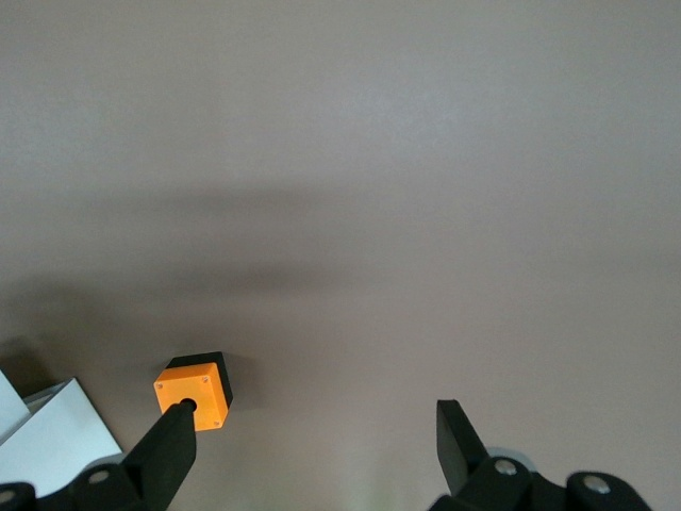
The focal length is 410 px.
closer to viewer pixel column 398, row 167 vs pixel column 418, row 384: pixel column 398, row 167
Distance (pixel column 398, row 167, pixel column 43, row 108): 431mm
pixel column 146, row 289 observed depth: 546mm
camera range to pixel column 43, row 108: 485mm
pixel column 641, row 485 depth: 640mm
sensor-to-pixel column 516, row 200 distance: 520mm
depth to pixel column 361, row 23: 465mm
